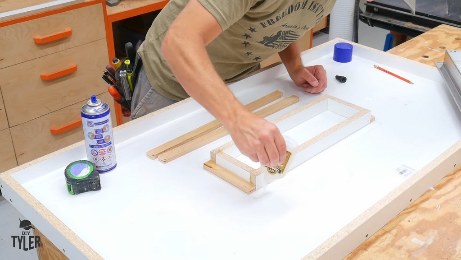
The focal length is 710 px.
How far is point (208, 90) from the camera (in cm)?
150.2
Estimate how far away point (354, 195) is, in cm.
156.2
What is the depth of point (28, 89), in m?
2.545
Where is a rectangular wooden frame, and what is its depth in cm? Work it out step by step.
Location: (285, 124)
Endpoints: (217, 175), (365, 109)
Size in pixels = √((365 − 217)² + (175 − 109)²) = 162 px
Physical size ≈ 38.8 cm
Depth = focal length × physical size / size in pixels = 710 × 38.8 / 162 = 170.0 cm
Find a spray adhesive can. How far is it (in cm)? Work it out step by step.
Location: (98, 135)
Endpoints: (92, 96), (105, 172)
Size in pixels = √((105 − 92)² + (172 − 96)²) = 77 px
Physical size ≈ 16.8 cm
Depth = focal length × physical size / size in pixels = 710 × 16.8 / 77 = 154.9 cm
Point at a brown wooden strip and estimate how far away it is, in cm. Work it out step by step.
Location: (210, 126)
Endpoints: (148, 155), (282, 93)
Size in pixels = √((282 − 148)² + (155 − 93)²) = 148 px
Physical size ≈ 36.9 cm
Depth = focal length × physical size / size in pixels = 710 × 36.9 / 148 = 177.0 cm
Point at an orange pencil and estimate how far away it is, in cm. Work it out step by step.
Location: (393, 74)
Endpoints: (374, 66), (413, 83)
Size in pixels = √((413 − 374)² + (83 − 66)²) = 43 px
Physical size ≈ 12.6 cm
Depth = focal length × physical size / size in pixels = 710 × 12.6 / 43 = 208.0 cm
